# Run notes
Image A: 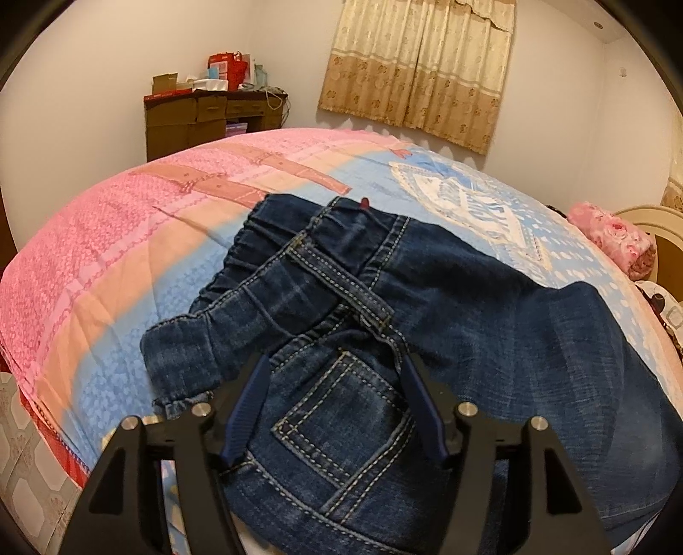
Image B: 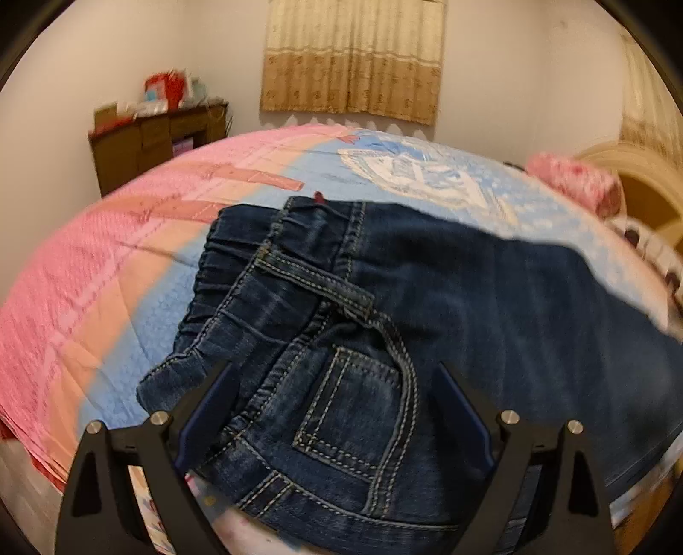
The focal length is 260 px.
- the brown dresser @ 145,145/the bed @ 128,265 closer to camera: The bed
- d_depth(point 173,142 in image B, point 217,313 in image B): 48.5 in
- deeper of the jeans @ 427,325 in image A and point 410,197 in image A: Point 410,197 in image A
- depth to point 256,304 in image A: 4.8 in
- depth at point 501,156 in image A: 63.3 in
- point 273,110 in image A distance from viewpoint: 70.9 in
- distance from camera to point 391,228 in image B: 5.9 in
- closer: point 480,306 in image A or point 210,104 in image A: Point 480,306 in image A
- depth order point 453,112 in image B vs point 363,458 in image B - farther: Point 453,112 in image B
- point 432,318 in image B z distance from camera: 5.3 in
